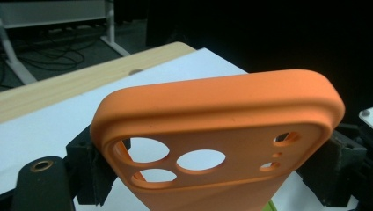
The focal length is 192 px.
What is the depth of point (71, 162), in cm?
6.8
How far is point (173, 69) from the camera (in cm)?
46.7
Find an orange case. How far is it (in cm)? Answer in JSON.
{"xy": [220, 132], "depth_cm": 5.6}
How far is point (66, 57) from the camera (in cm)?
149.0
